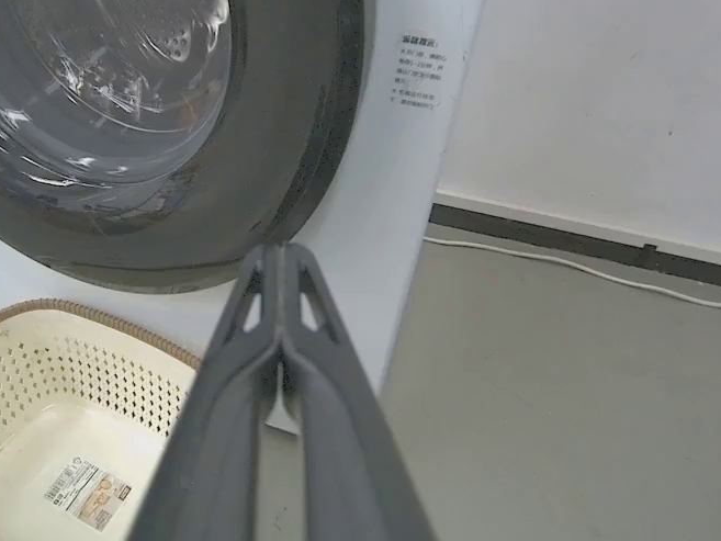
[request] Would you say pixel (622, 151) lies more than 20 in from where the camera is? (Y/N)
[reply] Y
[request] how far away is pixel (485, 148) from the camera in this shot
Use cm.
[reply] 95.5 cm
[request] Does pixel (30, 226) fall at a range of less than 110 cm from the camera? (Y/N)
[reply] Y
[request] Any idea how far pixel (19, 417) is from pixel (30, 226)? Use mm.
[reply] 274 mm
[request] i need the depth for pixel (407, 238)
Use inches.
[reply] 17.1 in
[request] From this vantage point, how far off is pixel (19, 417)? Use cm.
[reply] 60.1 cm
